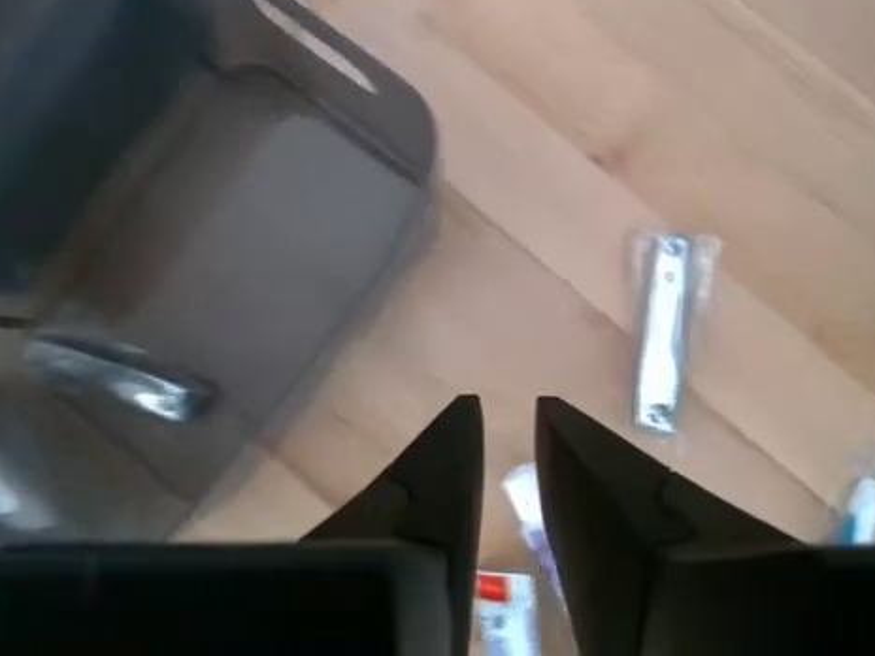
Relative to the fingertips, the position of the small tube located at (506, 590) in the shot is lower.
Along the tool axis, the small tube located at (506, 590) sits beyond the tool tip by 0.089 m.
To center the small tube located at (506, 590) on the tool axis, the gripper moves 0.009 m right and 0.122 m down.
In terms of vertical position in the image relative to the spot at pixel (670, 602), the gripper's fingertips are further up.
